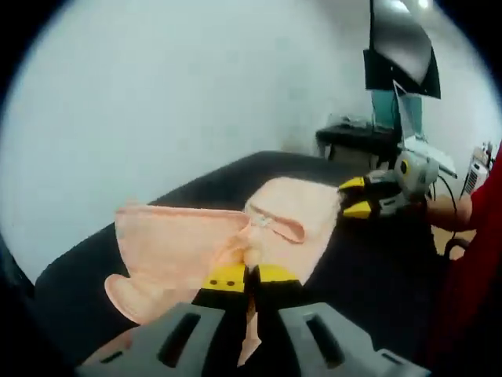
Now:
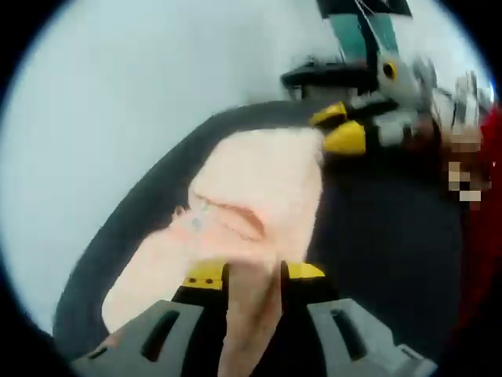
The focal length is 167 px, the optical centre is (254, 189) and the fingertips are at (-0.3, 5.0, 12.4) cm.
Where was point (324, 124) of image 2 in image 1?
[345, 190]
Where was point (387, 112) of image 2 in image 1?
[390, 197]
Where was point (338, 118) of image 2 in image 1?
[356, 189]
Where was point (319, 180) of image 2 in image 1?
[332, 225]
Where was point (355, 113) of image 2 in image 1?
[370, 187]
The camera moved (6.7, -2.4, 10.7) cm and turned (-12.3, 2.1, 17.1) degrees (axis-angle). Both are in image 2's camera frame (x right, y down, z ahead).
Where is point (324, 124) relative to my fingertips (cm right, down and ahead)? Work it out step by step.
Same point in image 1: (345, 190)
Lens distortion: too large to triangulate
Depth ≈ 20.2 cm
Right of the camera ≈ 9.5 cm
Down from the camera ≈ -8.9 cm
Offset = (right, down, depth) - fingertips = (9.5, -8.9, 20.2) - (-0.3, 5.0, 12.4) = (9.8, -13.9, 7.8) cm
If I closed now, would that point be between the fingertips? no
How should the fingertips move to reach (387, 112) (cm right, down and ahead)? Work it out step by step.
Same point in image 1: (390, 197)
Lens distortion: too large to triangulate
Depth ≈ 14.0 cm
Right of the camera ≈ 16.4 cm
Down from the camera ≈ -9.5 cm
Offset = (right, down, depth) - fingertips = (16.4, -9.5, 14.0) - (-0.3, 5.0, 12.4) = (16.7, -14.5, 1.6) cm
If I closed now, would that point be between the fingertips? no
